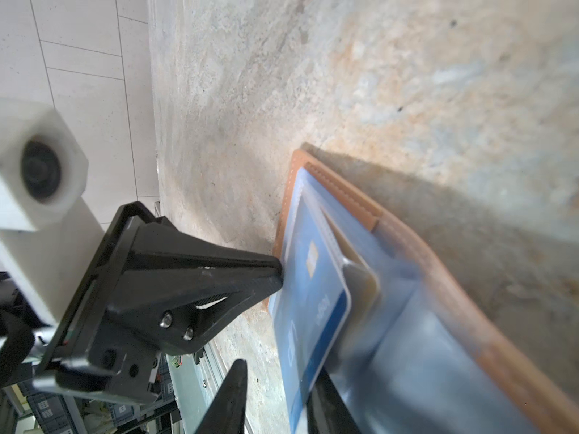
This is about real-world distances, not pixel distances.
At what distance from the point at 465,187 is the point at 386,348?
0.163 ft

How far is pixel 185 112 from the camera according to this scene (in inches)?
11.58

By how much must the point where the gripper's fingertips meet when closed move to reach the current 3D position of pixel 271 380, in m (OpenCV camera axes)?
(-0.006, 0.059, 0.085)

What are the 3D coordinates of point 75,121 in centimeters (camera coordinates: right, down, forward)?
(-43.0, -18.0, 47.2)

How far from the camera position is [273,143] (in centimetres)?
14.6

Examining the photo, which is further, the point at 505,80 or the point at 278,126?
the point at 278,126

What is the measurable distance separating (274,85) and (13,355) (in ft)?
0.676

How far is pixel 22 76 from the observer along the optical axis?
41.2cm

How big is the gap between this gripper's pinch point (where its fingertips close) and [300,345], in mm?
16

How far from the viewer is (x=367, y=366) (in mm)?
81

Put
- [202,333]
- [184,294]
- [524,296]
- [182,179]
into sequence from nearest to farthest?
1. [524,296]
2. [184,294]
3. [202,333]
4. [182,179]

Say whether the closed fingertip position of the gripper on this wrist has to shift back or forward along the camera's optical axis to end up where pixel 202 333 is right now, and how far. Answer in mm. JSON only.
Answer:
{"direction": "forward", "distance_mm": 47}

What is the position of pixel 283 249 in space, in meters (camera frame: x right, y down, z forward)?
(-0.004, 0.018, 0.136)

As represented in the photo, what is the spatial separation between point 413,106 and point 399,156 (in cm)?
1.4

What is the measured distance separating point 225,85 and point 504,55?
17.3cm

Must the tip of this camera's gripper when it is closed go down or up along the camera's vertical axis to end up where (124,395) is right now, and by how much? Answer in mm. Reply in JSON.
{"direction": "down", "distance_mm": 27}

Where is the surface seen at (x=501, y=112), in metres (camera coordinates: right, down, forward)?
(0.050, -0.023, 0.064)

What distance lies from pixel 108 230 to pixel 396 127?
0.159 metres

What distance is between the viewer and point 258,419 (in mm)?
202

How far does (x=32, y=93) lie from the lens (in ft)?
1.396

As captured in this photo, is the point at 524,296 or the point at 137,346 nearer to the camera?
the point at 524,296

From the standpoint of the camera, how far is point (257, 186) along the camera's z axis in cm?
16.5

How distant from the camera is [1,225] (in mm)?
70

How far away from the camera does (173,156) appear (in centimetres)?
38.1

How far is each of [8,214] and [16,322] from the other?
0.096 m

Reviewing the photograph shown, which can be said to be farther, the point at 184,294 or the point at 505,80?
the point at 184,294

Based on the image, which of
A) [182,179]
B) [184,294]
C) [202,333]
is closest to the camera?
[184,294]
